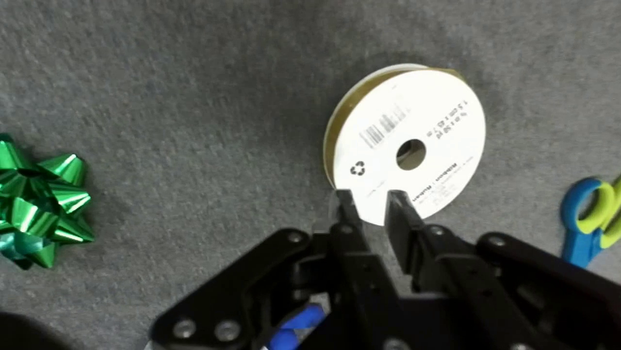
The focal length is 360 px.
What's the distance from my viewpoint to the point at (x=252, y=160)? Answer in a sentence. From the viewpoint of this photo, the point at (x=252, y=160) is 21.3 centimeters away.
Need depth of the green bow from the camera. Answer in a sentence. The green bow is at a depth of 18.8 centimeters.
